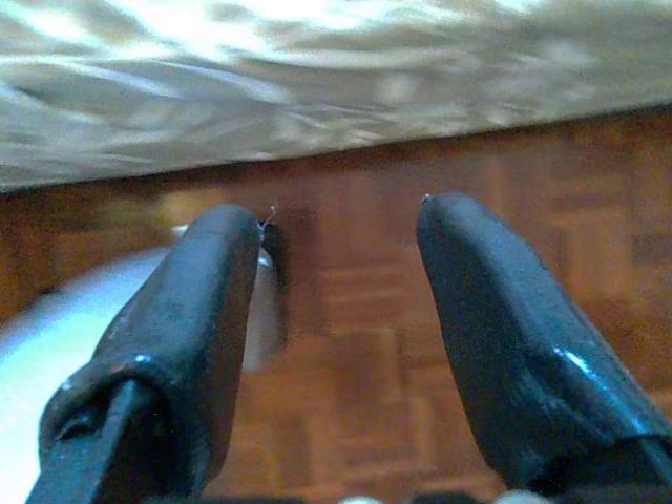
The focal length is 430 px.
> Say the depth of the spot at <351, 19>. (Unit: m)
0.273
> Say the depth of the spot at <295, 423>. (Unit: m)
0.820
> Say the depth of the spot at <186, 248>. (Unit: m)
0.072
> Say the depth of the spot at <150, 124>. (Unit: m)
0.364
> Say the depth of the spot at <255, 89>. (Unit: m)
0.333
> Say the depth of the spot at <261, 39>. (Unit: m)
0.275
